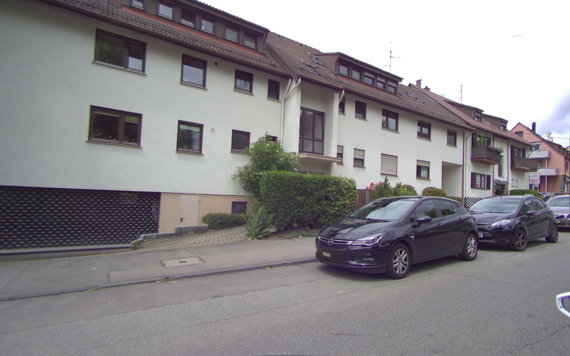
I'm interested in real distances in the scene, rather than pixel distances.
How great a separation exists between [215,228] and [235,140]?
629 cm

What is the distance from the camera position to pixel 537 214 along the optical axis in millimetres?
8571

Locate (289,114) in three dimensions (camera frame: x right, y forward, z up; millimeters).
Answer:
(123, 14074, 3026)

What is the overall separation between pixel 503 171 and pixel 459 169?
27.1 ft

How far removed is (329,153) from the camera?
1519cm

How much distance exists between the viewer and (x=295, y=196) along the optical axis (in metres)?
9.37

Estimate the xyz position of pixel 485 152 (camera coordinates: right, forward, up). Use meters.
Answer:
(16.34, 24.10, 2.24)

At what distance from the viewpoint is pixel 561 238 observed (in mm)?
9003

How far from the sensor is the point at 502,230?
25.0 feet

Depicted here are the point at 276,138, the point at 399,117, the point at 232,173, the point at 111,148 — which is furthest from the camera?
the point at 399,117

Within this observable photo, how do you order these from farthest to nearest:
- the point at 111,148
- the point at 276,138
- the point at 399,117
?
the point at 399,117 → the point at 276,138 → the point at 111,148

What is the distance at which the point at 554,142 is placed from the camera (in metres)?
49.1

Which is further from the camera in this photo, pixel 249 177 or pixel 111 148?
pixel 249 177

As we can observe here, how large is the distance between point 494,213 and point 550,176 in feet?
178

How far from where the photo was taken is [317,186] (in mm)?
9986

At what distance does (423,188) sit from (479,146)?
8022 millimetres

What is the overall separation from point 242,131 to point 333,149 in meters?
4.91

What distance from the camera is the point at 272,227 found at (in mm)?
11243

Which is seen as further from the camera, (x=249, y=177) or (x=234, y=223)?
(x=249, y=177)

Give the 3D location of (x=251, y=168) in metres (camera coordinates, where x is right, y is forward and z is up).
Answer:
(-1.63, 13.44, 0.54)

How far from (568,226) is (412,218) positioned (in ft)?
38.3

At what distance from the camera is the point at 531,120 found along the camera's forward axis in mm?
53436

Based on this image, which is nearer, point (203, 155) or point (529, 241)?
point (529, 241)
